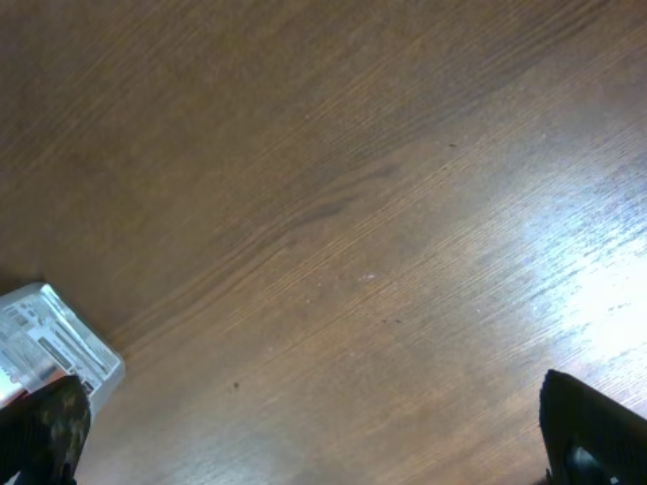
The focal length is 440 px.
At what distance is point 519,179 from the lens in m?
0.340

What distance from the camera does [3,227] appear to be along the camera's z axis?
353mm

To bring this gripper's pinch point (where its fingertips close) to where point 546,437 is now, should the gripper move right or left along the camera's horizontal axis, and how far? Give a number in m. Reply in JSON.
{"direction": "right", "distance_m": 0.051}

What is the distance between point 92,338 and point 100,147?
16.5cm

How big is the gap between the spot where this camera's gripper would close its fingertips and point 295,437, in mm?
335

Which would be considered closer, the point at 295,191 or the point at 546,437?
the point at 546,437

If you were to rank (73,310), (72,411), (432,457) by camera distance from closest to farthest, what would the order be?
1. (72,411)
2. (73,310)
3. (432,457)

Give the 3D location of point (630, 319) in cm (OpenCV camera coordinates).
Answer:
(24.7, 6.3, 36.6)

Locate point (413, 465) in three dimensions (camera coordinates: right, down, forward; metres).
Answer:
(0.081, 0.203, 0.403)

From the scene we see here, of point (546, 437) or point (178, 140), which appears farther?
point (178, 140)

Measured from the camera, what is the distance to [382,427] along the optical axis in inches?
15.49

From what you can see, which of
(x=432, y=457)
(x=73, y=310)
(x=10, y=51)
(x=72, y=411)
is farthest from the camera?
(x=432, y=457)

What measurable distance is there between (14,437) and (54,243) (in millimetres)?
344

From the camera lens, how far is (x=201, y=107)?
0.329 meters

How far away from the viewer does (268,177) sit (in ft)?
1.119

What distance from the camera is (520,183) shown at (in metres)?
0.341

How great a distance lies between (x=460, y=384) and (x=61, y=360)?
1.079 feet

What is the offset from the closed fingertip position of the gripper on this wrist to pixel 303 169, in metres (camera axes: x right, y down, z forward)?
(-0.010, -0.092, 0.245)

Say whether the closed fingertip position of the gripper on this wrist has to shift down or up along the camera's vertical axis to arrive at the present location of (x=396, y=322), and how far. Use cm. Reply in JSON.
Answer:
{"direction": "down", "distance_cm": 3.2}

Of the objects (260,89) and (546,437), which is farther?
(260,89)

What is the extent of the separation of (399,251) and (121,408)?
291 millimetres

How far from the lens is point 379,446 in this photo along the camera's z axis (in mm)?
399

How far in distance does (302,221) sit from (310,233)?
1.2 centimetres

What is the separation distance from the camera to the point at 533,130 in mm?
331

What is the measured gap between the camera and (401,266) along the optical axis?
357 mm

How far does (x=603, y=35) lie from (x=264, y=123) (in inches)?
9.75

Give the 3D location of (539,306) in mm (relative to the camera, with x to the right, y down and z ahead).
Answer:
(175, 52, 364)
